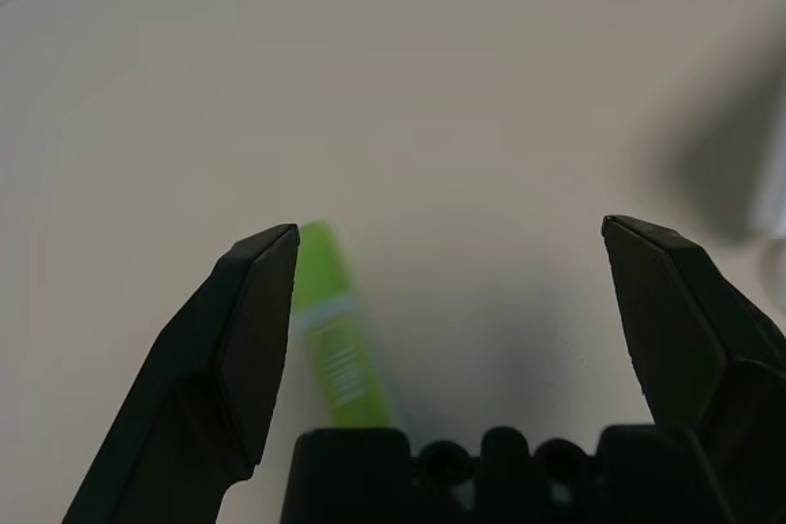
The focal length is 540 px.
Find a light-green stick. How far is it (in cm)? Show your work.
Location: (335, 335)
Endpoints: (304, 338), (360, 321)
Size in pixels = sqrt((360 - 304)^2 + (338 - 321)^2) = 59 px
Actual size: about 2.1 cm
Distance from the camera = focal length * actual size / size in pixels = 540 * 2.1 / 59 = 19.2 cm
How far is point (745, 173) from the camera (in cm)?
21.5
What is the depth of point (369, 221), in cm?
21.9
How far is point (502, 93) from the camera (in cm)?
24.5
